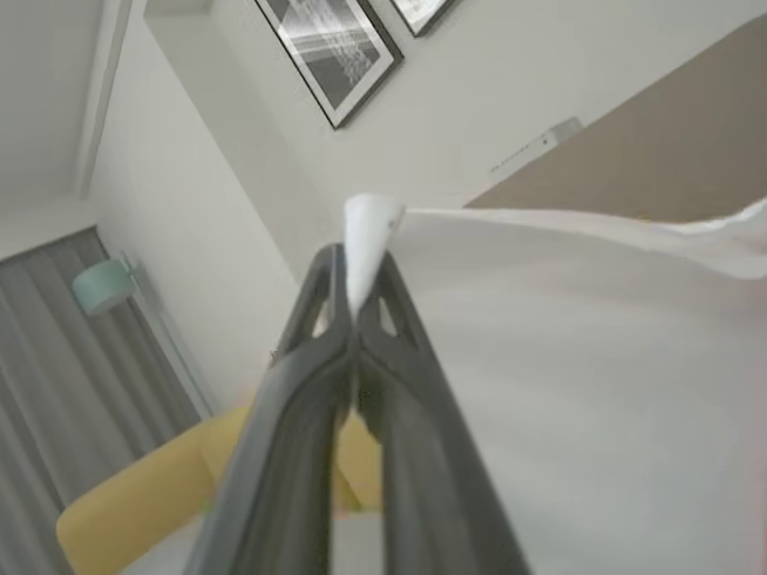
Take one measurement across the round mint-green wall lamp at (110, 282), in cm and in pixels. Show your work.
True span ≈ 29.0 cm
Opposite edges: (77, 299), (130, 272)
Apparent span = √((130 − 77)² + (299 − 272)²) = 59 px
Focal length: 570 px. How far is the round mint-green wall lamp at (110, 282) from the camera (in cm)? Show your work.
Distance from the camera = focal length × true span / apparent span = 570 × 29.0 / 59 = 280.2 cm
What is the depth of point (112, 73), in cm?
251.7
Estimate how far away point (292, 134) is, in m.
2.15
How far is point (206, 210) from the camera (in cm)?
229.7
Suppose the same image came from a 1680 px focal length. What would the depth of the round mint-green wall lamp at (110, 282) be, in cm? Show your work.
Distance from the camera = focal length × true span / apparent span = 1680 × 29.0 / 59 = 825.8 cm
